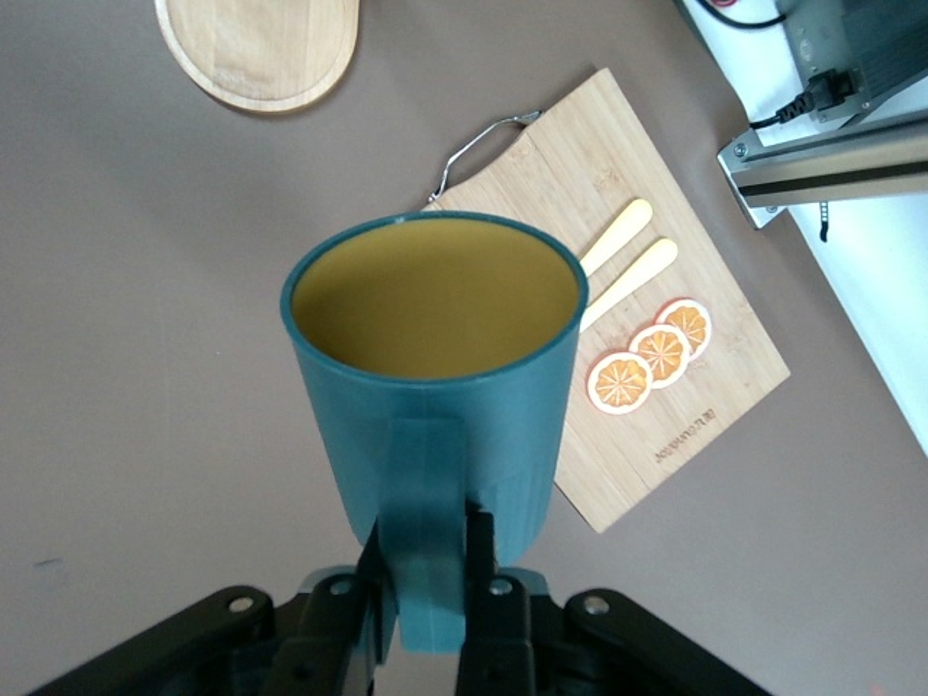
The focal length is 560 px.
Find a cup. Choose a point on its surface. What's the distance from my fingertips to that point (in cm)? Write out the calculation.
Where the fingertips would meet: at (433, 566), depth ≈ 16.4 cm
Cup: at (432, 322), depth ≈ 17.8 cm
Forward = object depth - fingertip depth = 17.8 - 16.4 = 1.4 cm
Right of the fingertips ≈ -0.1 cm
Down from the fingertips ≈ -7.2 cm
Distance = sqrt(forward^2 + right^2 + down^2) = sqrt(1.4^2 + (-0.1)^2 + (-7.2)^2) = 7.3 cm
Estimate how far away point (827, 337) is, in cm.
55.1
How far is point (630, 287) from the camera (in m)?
0.478
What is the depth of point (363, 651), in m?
0.105
